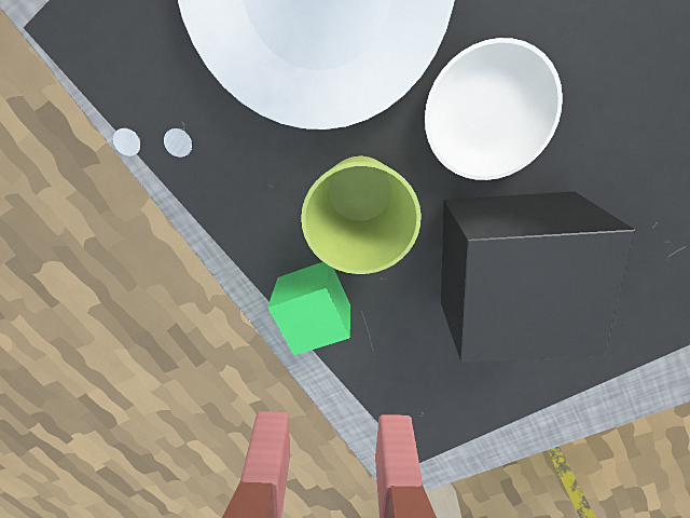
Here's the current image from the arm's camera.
1. For the log: distance between the cube @ (311, 308) and the cup @ (360, 216)? In inches, please. Digits only.
3.6
2. Guess how far the point at (612, 155) is from the lens. In inches, please. Digits only.
13.9
3. Less than 6.6 inches from the camera: is that where the coin @ (178, 142) is?
no
4. i need the depth for the bowl @ (493, 108)
In inches, please. Digits only.
13.2
5. Please report the distance between the lens and the point at (644, 439). In inches, please. Digits only.
68.5
6. Tell me the distance from the viewpoint to the point at (279, 201). In inches, please. Digits only.
14.8
7. Which is the far one, the point at (277, 409) or the point at (658, 241)?
point at (277, 409)
